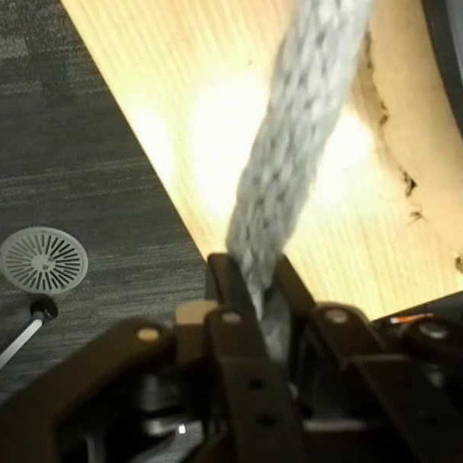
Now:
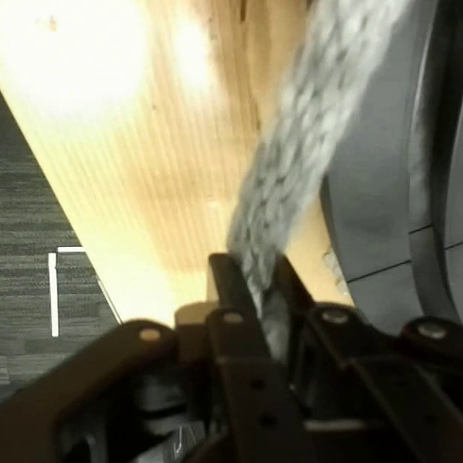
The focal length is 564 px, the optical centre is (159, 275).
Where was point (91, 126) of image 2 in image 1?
[189, 95]
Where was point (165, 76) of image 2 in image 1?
[258, 24]
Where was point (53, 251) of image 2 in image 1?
hidden
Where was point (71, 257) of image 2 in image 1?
hidden
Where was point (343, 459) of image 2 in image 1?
on the gripper
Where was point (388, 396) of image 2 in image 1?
on the gripper
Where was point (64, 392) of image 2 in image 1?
on the gripper
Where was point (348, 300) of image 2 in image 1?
out of view
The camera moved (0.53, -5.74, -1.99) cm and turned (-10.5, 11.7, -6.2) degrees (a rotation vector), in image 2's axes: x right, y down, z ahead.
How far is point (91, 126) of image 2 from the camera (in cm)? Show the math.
Same point in image 1: (189, 95)
Lens distortion: small
Corrected for the turn = (189, 95) rotated by (10.5, -11.7, 6.2) degrees = (98, -31)
Parallax in y = -31 − 126 = -157 px
Pixels from centre = -31 − 275 = -306 px
Depth = (focal length × move down − pixels from centre × move ahead) / parallax = (564 × (-5.74) − (-306) × (-1.99)) / (-157) = (-3237.36 − 608.94) / (-157) = -3846.3 / (-157) = 24.5 cm
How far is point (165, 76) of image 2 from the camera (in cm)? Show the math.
Same point in image 1: (258, 24)
Lens distortion: small
Corrected for the turn = (258, 24) rotated by (10.5, -11.7, 6.2) degrees = (180, -98)
Parallax in y = -98 − 76 = -174 px
Pixels from centre = -98 − 275 = -373 px
Depth = (focal length × move down − pixels from centre × move ahead) / parallax = (564 × (-5.74) − (-373) × (-1.99)) / (-174) = (-3237.36 − 742.27) / (-174) = -3979.63 / (-174) = 22.9 cm
